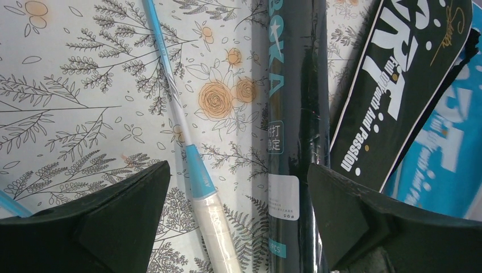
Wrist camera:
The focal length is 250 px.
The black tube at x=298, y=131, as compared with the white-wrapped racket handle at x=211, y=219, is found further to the right in the image.
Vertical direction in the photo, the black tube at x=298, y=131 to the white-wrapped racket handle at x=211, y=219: down.
